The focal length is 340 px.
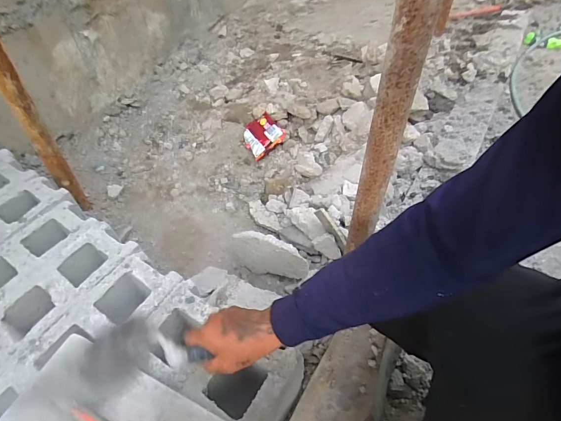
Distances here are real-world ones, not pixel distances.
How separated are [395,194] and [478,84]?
0.61 metres

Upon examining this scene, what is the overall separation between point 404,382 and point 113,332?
551 millimetres

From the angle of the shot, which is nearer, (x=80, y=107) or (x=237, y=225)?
(x=237, y=225)

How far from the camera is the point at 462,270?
33.5 centimetres

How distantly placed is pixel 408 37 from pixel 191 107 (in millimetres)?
1000

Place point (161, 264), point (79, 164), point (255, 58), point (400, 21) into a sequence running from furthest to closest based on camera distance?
point (255, 58) → point (79, 164) → point (161, 264) → point (400, 21)

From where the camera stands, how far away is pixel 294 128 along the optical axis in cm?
111.4

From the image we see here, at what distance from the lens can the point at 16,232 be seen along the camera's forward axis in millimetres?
645

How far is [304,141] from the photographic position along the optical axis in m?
1.11

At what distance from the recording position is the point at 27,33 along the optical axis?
0.91 meters

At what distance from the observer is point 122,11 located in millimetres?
1109

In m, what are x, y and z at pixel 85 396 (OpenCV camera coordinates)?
(-0.268, 0.255, 0.443)

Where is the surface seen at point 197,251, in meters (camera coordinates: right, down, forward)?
(-0.215, 0.104, 0.849)

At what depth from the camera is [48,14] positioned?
3.054 ft

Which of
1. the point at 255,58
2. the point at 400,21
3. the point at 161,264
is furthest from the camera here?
the point at 255,58

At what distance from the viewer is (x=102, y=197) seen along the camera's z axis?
945 mm

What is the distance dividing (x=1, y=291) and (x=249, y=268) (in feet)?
1.56

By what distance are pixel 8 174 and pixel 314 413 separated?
2.739ft

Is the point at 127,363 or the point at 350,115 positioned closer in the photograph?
the point at 127,363

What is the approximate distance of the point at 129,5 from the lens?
1.12 m

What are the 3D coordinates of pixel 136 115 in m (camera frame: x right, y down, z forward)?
(-0.531, -0.350, 1.202)

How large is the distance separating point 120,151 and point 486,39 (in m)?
1.54

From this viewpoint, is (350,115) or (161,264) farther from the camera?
(350,115)
